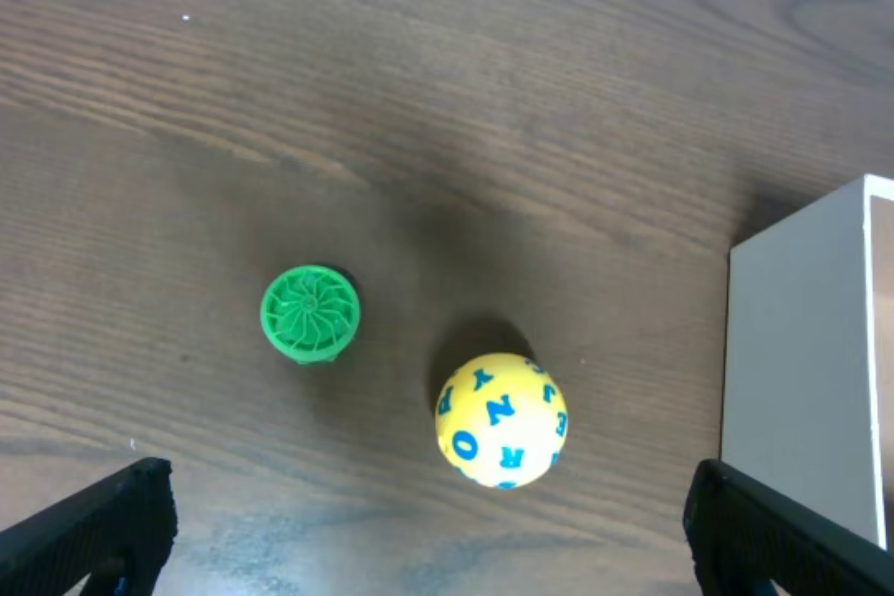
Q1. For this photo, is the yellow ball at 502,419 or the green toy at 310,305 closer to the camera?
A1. yellow ball

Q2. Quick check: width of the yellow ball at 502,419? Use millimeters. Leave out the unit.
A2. 62

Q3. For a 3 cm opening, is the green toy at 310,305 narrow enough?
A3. nope

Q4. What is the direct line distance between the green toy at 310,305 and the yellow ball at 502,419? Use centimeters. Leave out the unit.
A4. 11.6

